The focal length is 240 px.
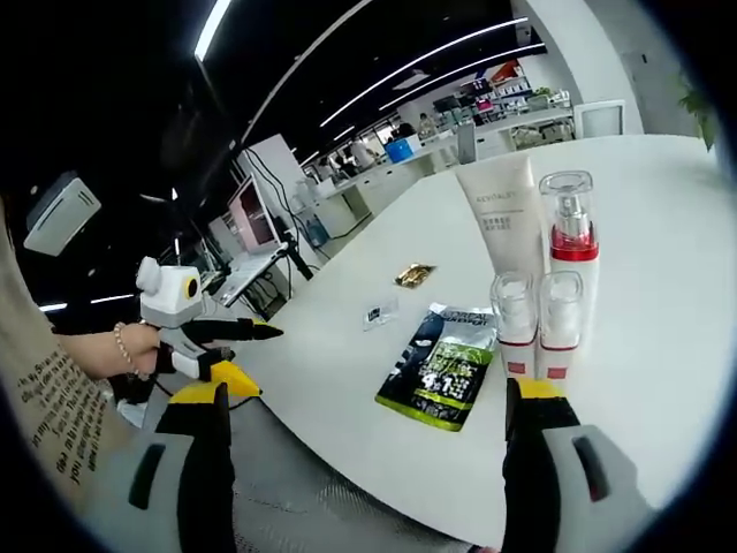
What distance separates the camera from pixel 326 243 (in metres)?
4.202

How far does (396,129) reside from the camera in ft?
15.283

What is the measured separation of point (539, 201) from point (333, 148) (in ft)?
18.934

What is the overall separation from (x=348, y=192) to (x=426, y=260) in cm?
367.1

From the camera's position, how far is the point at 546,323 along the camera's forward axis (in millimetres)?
113

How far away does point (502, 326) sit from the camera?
137mm

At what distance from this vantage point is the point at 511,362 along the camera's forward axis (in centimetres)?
14.7

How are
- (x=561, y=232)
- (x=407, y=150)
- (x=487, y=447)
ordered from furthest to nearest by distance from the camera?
(x=407, y=150) → (x=487, y=447) → (x=561, y=232)

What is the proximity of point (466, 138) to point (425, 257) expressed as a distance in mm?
1859

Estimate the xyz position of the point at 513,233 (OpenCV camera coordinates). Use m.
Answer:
(0.105, -0.031, 0.149)

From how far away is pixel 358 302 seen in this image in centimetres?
46.6

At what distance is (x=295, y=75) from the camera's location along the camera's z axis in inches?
98.37

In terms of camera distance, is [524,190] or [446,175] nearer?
[524,190]

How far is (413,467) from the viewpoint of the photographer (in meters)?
0.163

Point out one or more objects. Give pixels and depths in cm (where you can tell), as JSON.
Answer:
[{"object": "white tube", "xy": [501, 217], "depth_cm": 14.9}, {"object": "red band", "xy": [575, 254]}]

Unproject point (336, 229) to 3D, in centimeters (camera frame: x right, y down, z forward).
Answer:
(-49.1, -78.4, 401.1)

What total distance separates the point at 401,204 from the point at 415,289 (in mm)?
612

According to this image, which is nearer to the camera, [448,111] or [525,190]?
[525,190]
